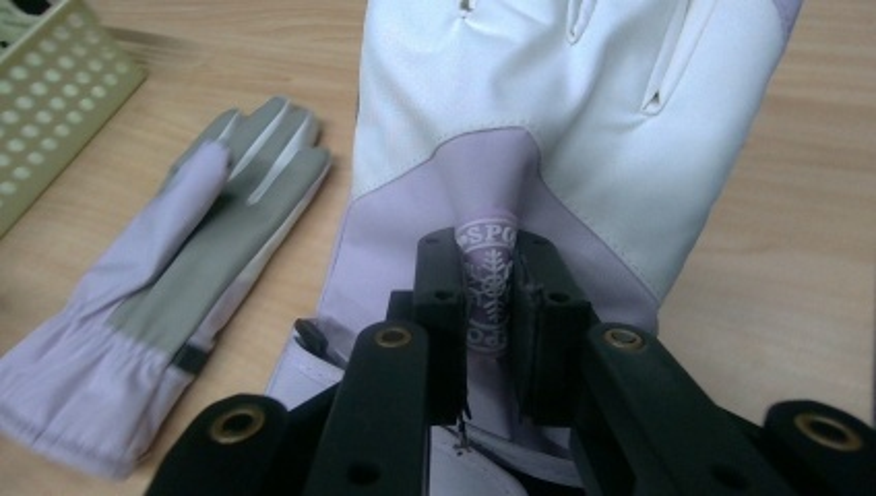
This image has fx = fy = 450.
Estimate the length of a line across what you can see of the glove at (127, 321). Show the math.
Actual span ~ 24.9 cm
Edges: (42, 452), (275, 98)
Span in the image = sqrt((275 - 42)**2 + (452 - 98)**2) = 424 px
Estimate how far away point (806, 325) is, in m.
0.202
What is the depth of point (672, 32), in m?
0.117
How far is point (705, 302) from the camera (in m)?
0.216
